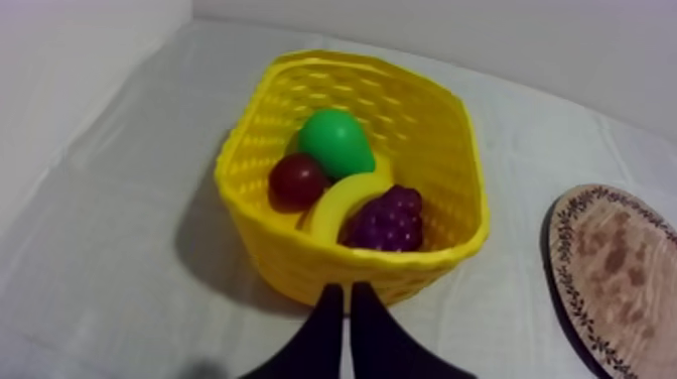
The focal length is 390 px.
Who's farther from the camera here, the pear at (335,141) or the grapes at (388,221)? I'd go with the pear.
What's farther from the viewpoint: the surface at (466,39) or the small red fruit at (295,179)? I think the surface at (466,39).
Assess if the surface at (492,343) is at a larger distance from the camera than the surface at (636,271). no
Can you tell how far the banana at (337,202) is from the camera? The depth is 33.5 centimetres.
